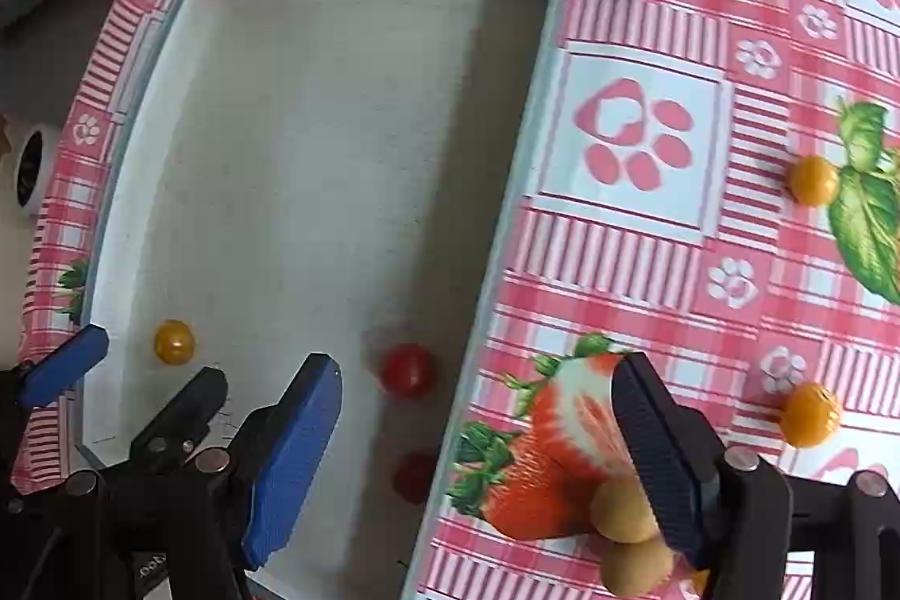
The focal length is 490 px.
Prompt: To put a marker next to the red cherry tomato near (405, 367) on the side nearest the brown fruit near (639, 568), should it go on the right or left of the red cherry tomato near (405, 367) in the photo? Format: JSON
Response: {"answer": "right"}

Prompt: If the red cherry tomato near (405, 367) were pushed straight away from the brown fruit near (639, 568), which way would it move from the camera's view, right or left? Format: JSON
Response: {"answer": "left"}

